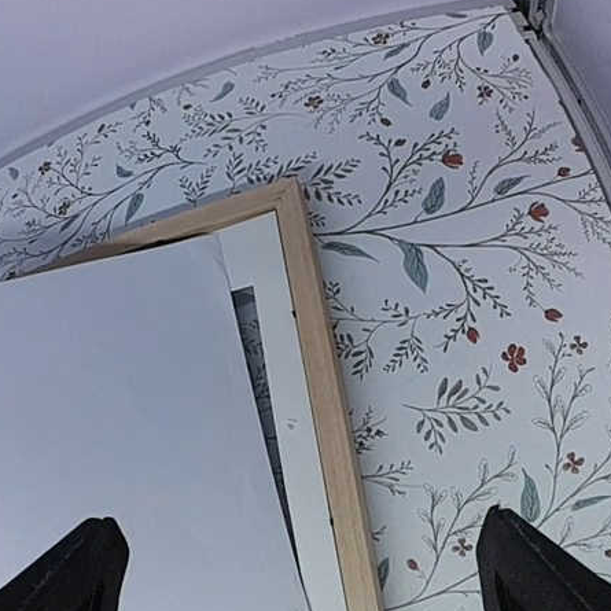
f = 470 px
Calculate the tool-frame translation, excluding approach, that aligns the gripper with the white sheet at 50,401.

175 mm to the left / 104 mm down

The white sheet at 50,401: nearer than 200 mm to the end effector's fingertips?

No

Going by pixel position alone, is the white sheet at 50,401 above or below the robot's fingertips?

Above

